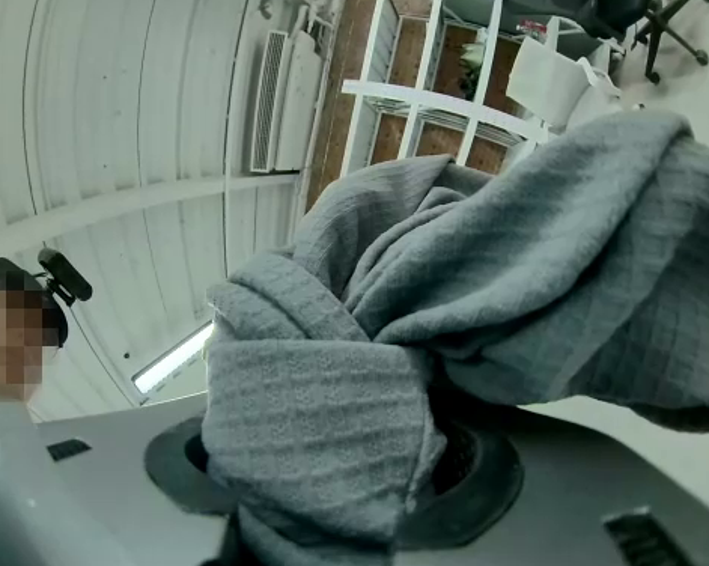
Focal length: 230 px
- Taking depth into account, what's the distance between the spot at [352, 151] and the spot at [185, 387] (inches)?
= 122.2
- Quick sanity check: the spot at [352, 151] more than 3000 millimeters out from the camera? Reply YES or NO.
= NO.
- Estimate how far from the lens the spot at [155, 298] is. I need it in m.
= 1.579
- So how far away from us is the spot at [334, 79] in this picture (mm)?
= 1931
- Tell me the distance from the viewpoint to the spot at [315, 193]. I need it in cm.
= 263.4
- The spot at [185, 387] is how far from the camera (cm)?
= 216.3
